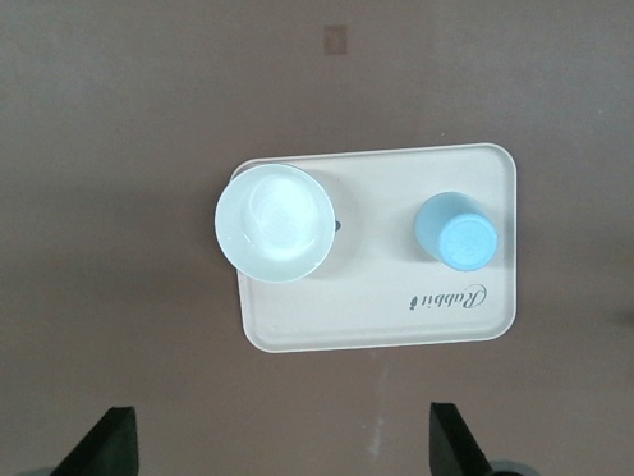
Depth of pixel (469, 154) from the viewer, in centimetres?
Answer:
Depth: 52.0 centimetres.
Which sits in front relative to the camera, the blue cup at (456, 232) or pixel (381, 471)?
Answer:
The blue cup at (456, 232), by the look of it.
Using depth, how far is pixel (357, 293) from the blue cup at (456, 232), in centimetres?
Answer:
It's about 14.9 centimetres.
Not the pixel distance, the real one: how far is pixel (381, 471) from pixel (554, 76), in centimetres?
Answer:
Straight line: 49.0 centimetres.
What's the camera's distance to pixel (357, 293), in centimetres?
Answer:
Somewhere near 55.7 centimetres.
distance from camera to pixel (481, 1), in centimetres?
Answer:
48.9 centimetres, roughly.
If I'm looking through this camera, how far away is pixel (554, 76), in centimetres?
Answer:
50.3 centimetres or so.
